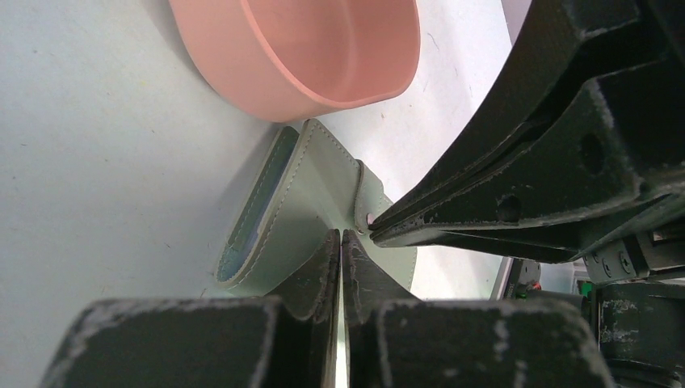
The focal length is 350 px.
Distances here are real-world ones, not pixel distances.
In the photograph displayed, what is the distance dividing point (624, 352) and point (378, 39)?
310mm

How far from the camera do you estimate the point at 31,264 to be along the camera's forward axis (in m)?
0.090

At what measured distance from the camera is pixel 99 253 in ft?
0.332

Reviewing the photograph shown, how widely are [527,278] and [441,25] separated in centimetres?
28.5

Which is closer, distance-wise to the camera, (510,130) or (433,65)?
(510,130)

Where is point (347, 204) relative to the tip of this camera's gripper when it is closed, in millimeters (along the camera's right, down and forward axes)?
(3, -13, 9)

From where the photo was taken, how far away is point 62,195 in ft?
0.312

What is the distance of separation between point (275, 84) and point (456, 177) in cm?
6.4

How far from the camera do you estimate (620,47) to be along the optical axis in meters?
0.064

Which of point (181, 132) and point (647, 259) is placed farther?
point (181, 132)

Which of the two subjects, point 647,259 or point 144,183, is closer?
point 647,259

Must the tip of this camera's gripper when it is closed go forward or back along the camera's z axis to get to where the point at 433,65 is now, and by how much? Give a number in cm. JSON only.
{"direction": "forward", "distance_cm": 11.7}

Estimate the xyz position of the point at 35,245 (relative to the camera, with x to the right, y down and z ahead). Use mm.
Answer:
(-82, 13, 91)

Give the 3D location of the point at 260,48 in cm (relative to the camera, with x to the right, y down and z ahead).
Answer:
(-2.3, -4.1, 9.6)

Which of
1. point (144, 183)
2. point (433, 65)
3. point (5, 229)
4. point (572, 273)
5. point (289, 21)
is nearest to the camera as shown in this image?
point (5, 229)

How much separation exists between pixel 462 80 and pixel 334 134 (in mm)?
182

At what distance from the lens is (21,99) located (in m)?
0.090

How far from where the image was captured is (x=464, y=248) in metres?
0.149

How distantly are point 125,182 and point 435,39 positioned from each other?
24.7cm

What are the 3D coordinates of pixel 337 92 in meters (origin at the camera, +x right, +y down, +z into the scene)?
(-0.004, -0.051, 0.172)

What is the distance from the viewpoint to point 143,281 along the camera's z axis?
11.0 cm

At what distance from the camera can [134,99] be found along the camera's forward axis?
0.110 m

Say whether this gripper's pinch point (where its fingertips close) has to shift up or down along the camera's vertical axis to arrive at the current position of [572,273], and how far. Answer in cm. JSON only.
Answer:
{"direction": "down", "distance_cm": 10.7}

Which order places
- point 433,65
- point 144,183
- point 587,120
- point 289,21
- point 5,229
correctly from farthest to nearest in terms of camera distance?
point 433,65 → point 289,21 → point 144,183 → point 5,229 → point 587,120

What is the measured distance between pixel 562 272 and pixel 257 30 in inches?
23.08

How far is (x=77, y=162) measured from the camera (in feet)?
0.321

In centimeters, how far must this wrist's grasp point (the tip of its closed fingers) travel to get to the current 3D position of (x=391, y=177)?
7.9
